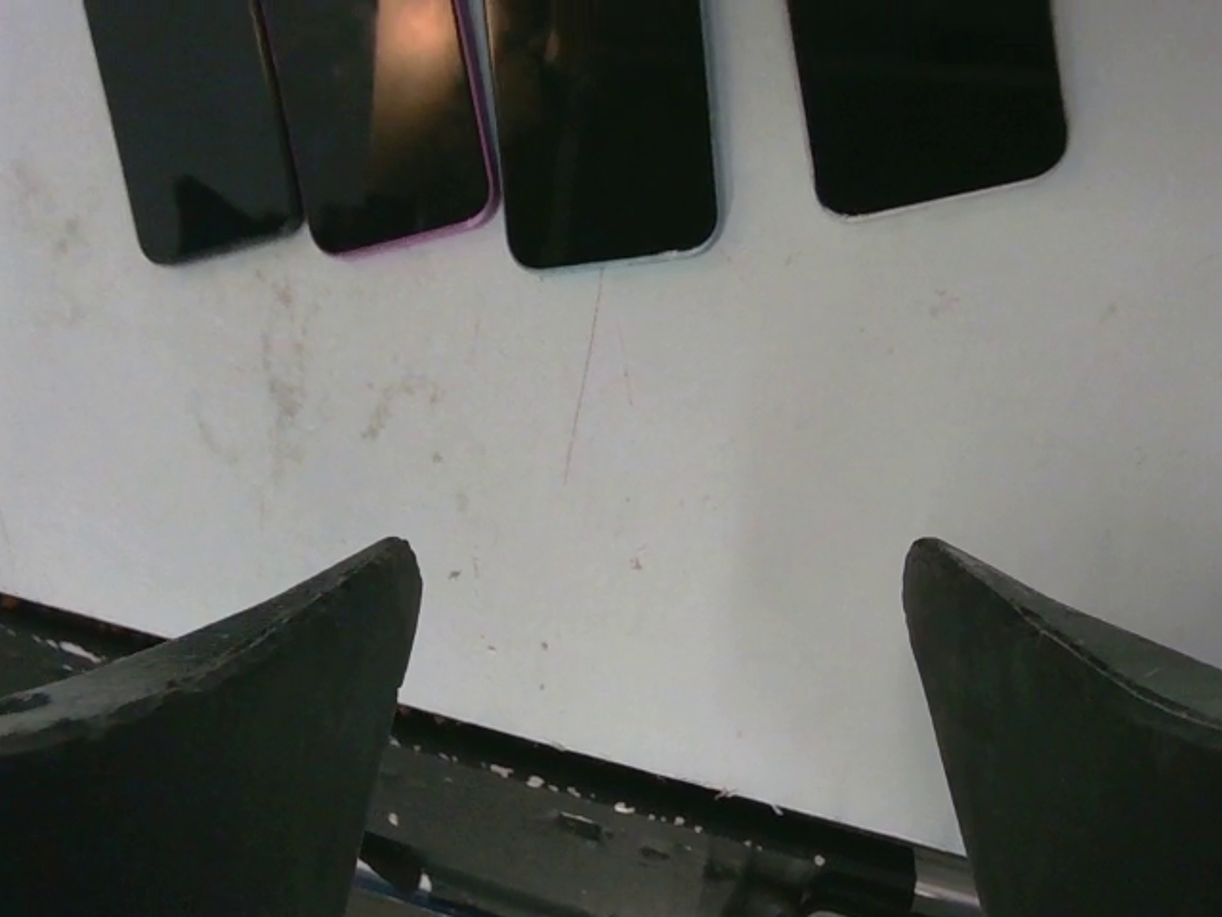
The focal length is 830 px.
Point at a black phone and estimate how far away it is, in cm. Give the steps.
Pixel: (932, 104)
Edge pixels: (806, 110), (1058, 76)
Size in the image = sqrt((1058 - 806)**2 + (110 - 76)**2) = 254 px
True size ~ 6.8 cm
Depth = focal length * true size / size in the image = 830 * 6.8 / 254 = 22.2 cm
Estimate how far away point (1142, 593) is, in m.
0.24
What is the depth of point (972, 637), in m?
0.12
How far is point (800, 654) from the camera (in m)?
0.26
